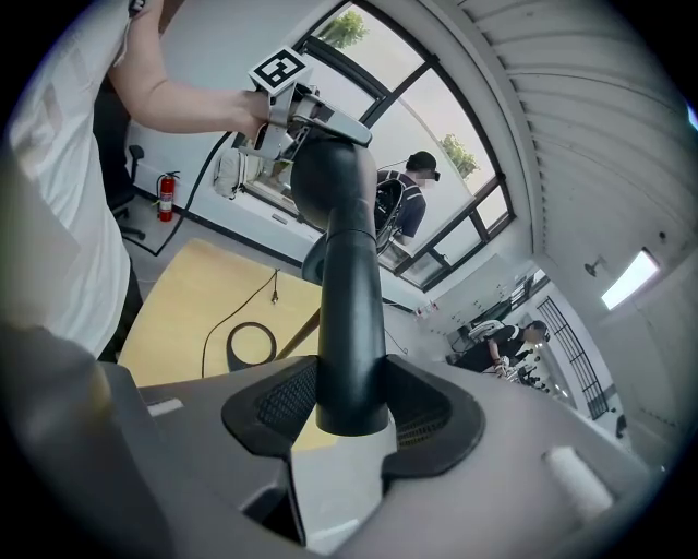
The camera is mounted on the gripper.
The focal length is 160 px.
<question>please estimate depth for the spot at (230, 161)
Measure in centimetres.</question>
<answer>105 cm</answer>
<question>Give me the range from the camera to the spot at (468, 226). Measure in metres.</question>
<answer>2.12 m</answer>
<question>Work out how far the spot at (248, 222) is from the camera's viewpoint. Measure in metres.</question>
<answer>1.43 m</answer>
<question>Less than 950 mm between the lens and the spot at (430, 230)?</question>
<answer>no</answer>
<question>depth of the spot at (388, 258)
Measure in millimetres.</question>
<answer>2469 mm</answer>
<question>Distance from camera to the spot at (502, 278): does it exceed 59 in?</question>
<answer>yes</answer>
